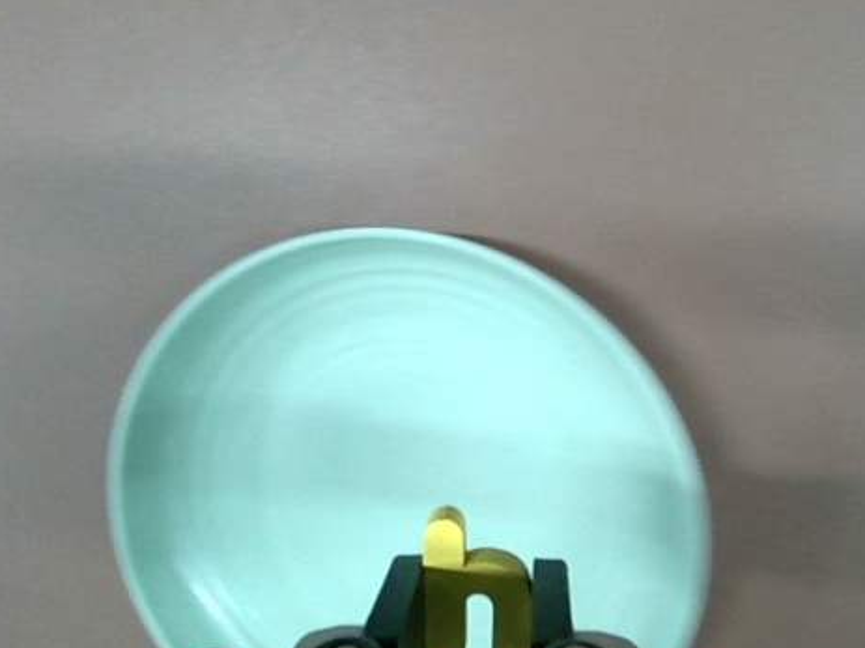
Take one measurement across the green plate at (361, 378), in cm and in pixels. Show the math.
True size ≈ 19.2 cm
Opposite edges: (111, 448), (694, 454)
Apparent size = √((694 − 111)² + (454 − 448)²) = 583 px
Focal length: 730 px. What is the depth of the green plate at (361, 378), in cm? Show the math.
Depth = focal length × true size / apparent size = 730 × 19.2 / 583 = 24.0 cm
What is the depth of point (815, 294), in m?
0.23
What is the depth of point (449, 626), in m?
0.15
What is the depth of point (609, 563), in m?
0.25
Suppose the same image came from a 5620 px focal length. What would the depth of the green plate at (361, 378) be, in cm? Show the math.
Depth = focal length × true size / apparent size = 5620 × 19.2 / 583 = 185.1 cm
